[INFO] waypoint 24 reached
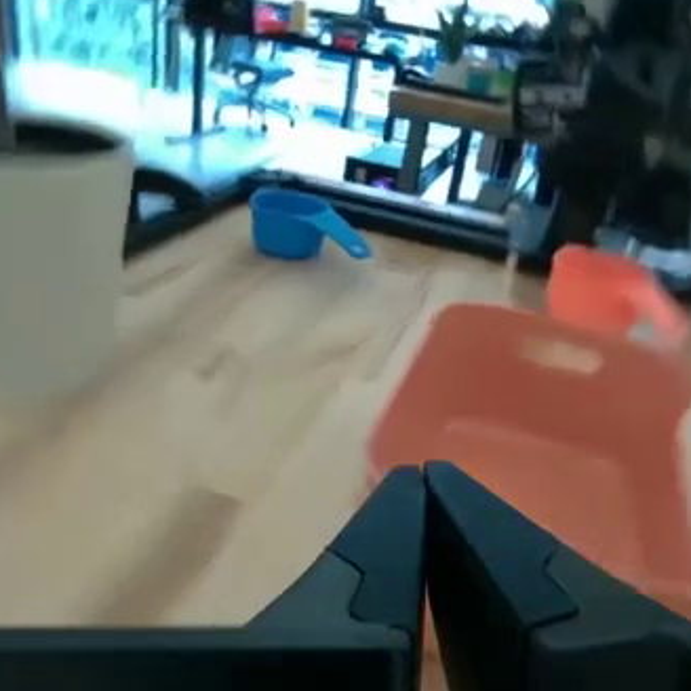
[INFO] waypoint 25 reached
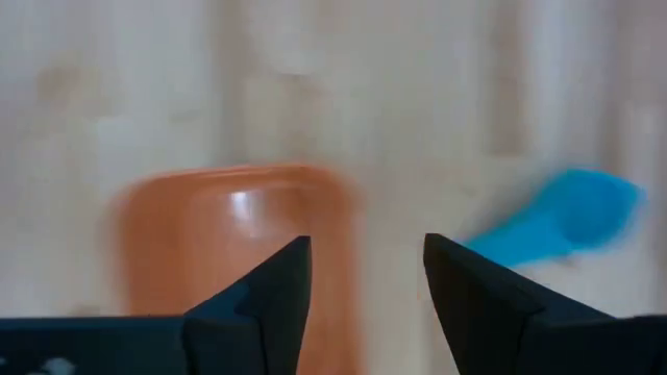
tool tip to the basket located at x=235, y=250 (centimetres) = 18
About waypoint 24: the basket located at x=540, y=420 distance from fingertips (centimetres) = 31
